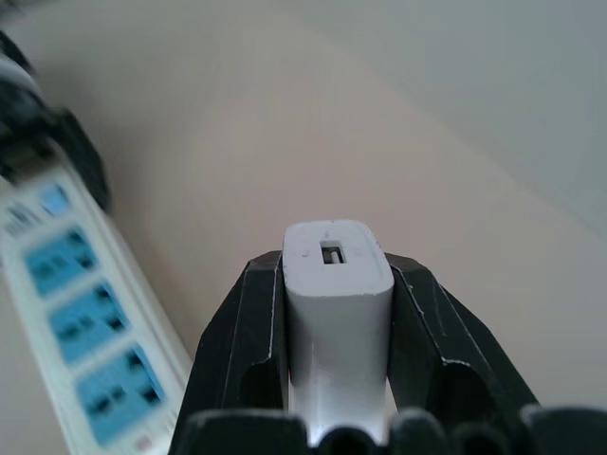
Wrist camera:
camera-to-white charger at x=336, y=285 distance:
74 millimetres
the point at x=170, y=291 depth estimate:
229 millimetres
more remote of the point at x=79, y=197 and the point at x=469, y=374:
the point at x=79, y=197
